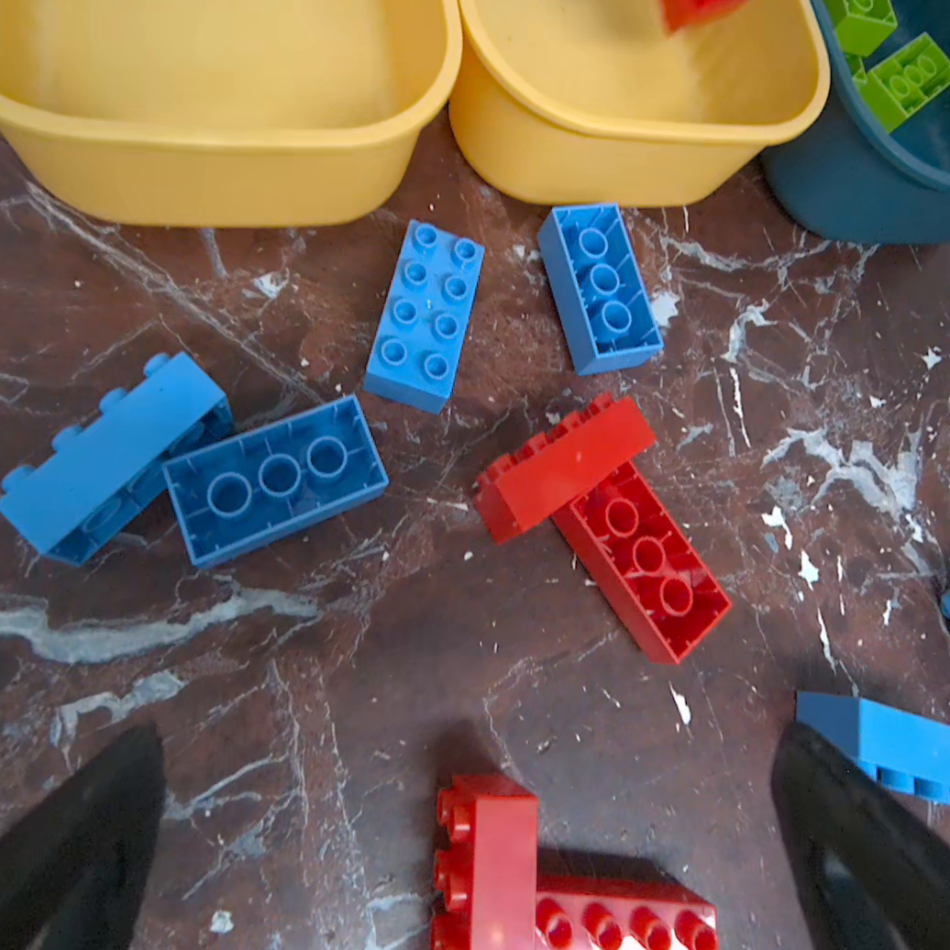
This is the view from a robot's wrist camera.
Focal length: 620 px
Input: Which direction, left or right, do you sweep the on-edge blue lego at (69, 503) to get it closer to the gripper, as the camera sees it?
Output: right
Input: To close the sideways distance to the on-edge blue lego at (69, 503), should the arm shift right or left as seen by the wrist camera?
Output: left
